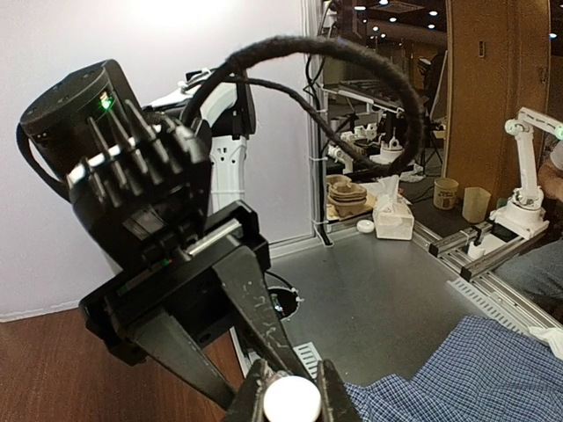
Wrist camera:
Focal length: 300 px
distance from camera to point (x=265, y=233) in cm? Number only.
76.1
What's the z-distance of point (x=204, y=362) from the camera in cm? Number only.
10.6
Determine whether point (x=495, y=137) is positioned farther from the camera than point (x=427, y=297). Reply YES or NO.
YES
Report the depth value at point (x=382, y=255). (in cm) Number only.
69.5
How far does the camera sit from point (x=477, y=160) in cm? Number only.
231.8
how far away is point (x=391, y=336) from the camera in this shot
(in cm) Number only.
47.7
